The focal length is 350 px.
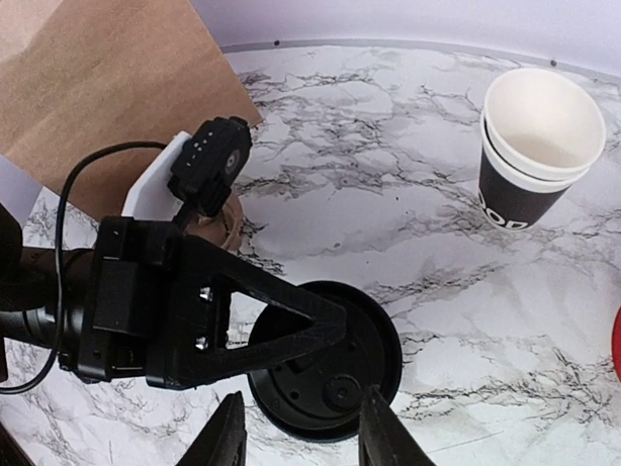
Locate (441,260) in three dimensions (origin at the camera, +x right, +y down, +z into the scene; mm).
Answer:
(115, 24, 292)

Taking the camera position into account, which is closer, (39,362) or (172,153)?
(172,153)

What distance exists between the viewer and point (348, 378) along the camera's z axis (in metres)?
0.17

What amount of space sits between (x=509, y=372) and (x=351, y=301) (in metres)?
0.17

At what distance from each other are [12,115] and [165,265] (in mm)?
297

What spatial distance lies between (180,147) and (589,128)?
25.2cm

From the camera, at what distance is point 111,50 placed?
0.26 metres

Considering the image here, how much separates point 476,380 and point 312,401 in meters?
0.16

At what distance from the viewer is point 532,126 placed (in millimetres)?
193

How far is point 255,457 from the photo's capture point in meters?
0.27

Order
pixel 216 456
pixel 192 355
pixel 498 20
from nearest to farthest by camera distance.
1. pixel 216 456
2. pixel 192 355
3. pixel 498 20

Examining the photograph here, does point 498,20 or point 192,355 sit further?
point 498,20

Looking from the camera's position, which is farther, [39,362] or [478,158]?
[39,362]

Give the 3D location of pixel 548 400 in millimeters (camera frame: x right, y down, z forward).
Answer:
(197, 137, 218)

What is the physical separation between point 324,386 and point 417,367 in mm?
131

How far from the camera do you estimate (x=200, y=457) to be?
2.37 inches

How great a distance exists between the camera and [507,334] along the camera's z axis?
25.2 cm

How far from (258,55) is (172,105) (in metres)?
0.20

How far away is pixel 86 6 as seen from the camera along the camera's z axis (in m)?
0.21

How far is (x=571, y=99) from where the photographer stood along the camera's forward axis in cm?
18.2

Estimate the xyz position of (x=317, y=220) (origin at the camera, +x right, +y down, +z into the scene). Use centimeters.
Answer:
(0.6, -1.2, 34.1)

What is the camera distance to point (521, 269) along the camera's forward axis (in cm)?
26.8

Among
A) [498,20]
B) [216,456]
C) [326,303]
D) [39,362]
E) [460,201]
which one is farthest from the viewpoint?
[39,362]
